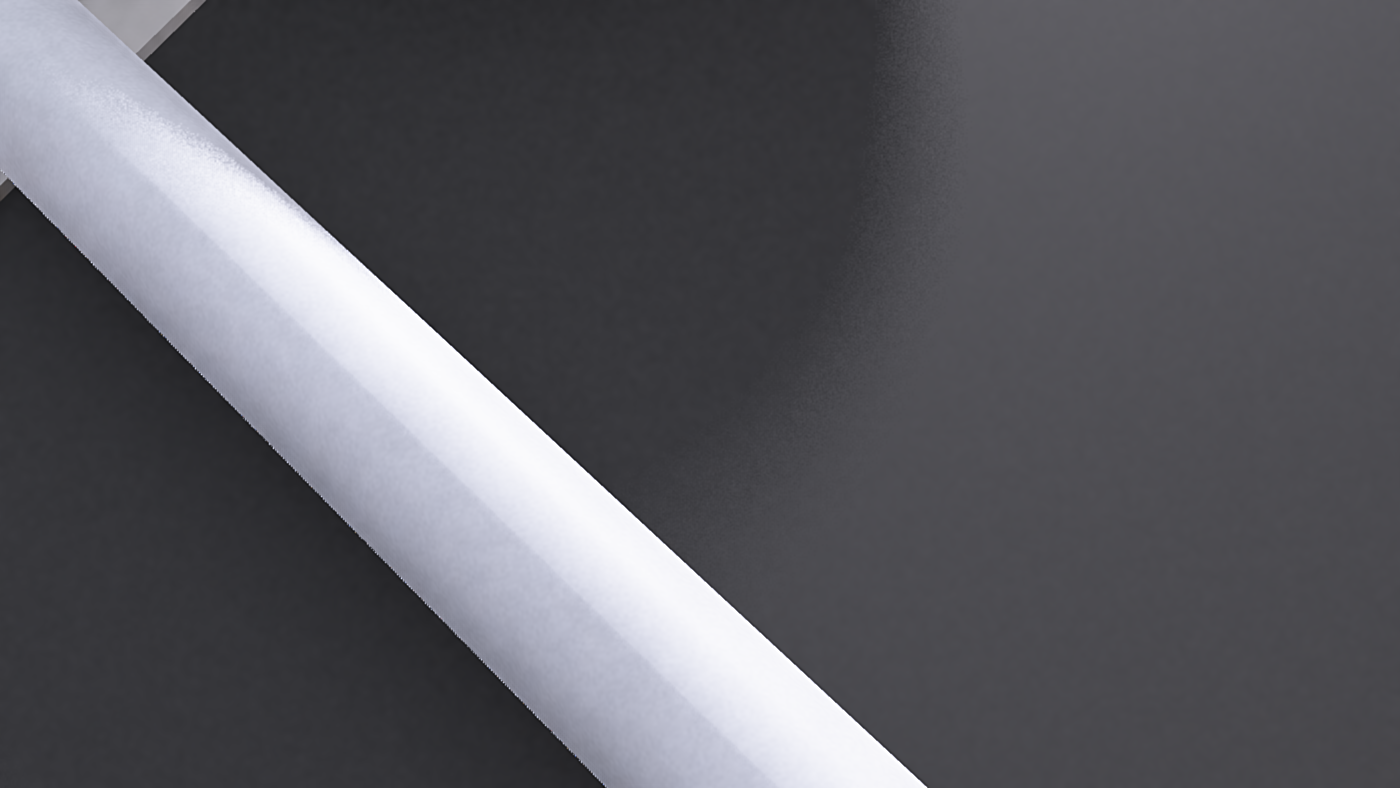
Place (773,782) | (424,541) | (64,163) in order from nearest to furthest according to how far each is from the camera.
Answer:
(773,782) → (424,541) → (64,163)

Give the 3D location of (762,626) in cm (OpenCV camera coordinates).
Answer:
(0.8, 2.9, 28.2)

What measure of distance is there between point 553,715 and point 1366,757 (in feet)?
0.32

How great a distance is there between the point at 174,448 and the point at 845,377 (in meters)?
0.09

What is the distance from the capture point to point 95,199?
29.4cm

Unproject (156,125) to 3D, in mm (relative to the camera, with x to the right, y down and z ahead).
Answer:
(-72, -36, 297)

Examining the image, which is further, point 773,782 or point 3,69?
point 3,69

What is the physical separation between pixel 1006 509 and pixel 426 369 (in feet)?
0.26

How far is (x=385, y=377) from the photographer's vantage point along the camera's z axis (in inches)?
10.67

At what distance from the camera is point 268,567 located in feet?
0.94

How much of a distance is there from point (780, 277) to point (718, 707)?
0.09 meters

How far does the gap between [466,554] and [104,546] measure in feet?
0.19

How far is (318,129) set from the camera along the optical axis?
1.100ft

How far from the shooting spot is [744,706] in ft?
0.80

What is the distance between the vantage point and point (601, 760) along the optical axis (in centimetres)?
25.0

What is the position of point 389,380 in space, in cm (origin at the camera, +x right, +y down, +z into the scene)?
(-3.8, -0.2, 27.1)

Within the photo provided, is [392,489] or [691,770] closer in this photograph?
[691,770]

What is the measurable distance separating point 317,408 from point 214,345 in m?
0.02

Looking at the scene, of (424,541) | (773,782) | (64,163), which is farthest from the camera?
(64,163)

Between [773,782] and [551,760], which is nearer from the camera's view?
[773,782]

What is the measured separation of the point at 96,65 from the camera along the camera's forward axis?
0.30m

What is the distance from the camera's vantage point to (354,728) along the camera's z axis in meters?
0.27

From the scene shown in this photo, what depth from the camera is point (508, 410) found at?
273 mm
